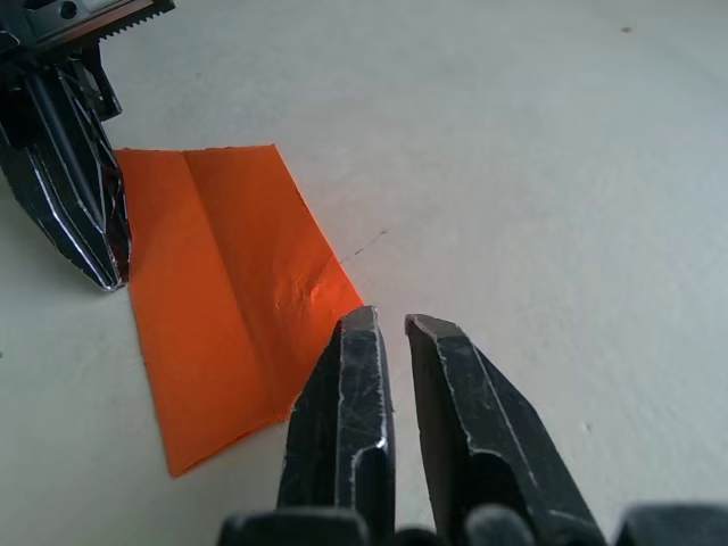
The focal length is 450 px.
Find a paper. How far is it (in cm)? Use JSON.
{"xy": [241, 289], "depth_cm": 14.6}
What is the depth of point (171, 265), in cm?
15.5
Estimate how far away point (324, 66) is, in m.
0.198
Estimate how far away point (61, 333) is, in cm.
14.7
